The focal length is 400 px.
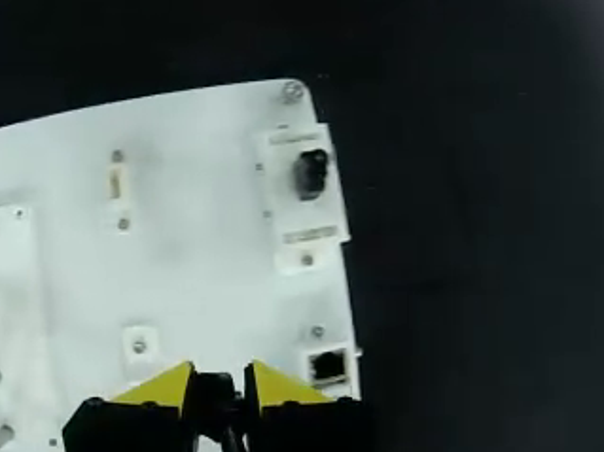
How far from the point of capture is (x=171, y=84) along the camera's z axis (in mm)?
183

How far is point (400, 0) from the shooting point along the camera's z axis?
21.8 centimetres

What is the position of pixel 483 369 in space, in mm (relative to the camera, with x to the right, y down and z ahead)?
(102, 78, 195)

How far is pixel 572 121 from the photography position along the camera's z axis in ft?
0.771

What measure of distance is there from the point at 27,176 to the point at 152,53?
0.089 meters

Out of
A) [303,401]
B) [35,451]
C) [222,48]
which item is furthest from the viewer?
[222,48]

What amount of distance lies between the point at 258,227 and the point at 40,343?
0.370 feet

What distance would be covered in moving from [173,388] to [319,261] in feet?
0.324

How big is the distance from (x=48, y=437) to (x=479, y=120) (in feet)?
0.929

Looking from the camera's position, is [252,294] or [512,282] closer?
[252,294]

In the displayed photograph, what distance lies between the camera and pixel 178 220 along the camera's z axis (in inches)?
6.63

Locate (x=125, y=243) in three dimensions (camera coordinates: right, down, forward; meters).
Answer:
(-0.076, 0.008, 0.162)

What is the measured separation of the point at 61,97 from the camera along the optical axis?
171mm

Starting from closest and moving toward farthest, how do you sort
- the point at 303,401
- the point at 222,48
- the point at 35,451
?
the point at 303,401 → the point at 35,451 → the point at 222,48

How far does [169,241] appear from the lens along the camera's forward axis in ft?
0.546

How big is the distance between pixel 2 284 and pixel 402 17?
262 mm

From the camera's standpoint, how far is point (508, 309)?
203mm

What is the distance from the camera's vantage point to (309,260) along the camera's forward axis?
0.172 meters

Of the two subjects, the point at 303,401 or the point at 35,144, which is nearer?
the point at 303,401

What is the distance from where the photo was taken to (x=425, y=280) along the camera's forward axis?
194 millimetres

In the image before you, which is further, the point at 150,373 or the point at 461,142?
the point at 461,142

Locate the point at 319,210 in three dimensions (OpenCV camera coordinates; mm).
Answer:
(7, -6, 160)

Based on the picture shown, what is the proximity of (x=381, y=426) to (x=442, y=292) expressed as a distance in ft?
0.242
